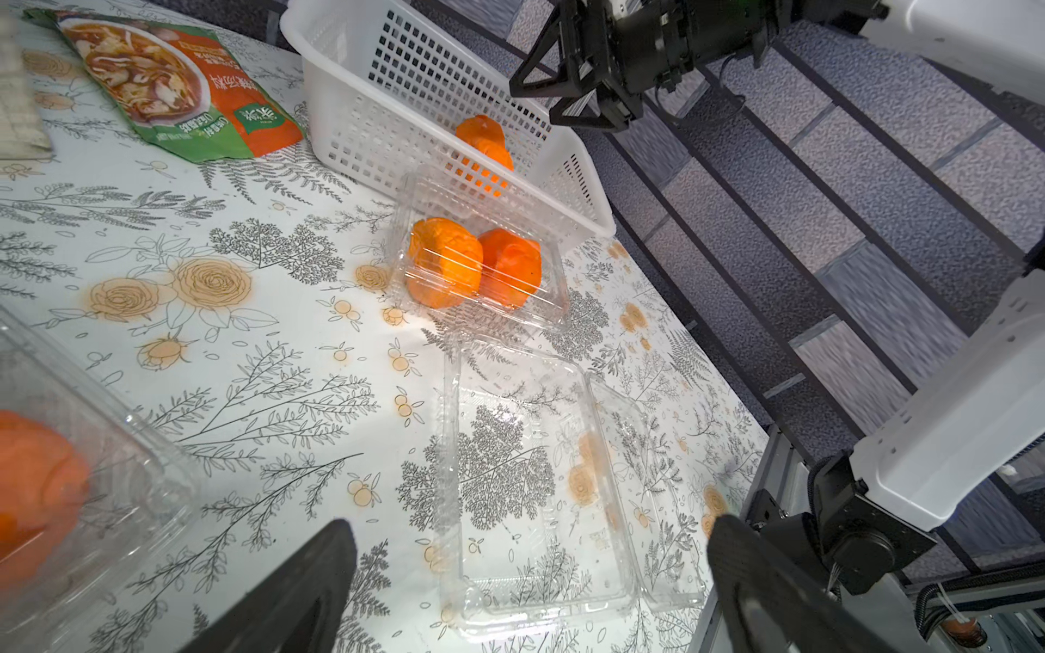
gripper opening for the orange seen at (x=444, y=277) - 0.057 m
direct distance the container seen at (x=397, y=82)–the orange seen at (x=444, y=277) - 0.341 m
